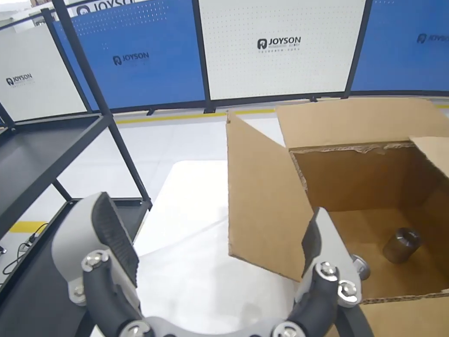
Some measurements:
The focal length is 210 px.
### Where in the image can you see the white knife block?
I don't see any white knife block in this image.

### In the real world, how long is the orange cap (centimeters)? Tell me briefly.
I can't spot any orange cap.

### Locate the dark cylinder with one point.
[402, 245]

